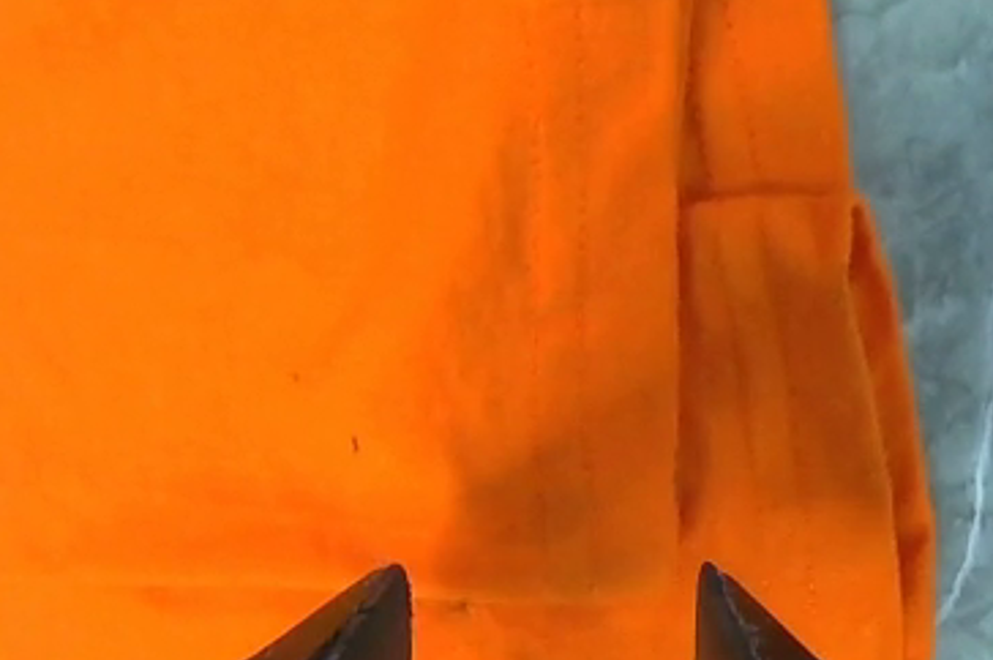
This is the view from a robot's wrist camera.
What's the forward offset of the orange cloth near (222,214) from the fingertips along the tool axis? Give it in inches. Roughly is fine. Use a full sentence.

The forward offset of the orange cloth near (222,214) from the gripper's fingertips along the approach axis is 2 inches.

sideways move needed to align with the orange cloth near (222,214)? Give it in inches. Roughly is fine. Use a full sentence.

The left-right offset of the orange cloth near (222,214) with respect to the end effector is 2 inches to the left.

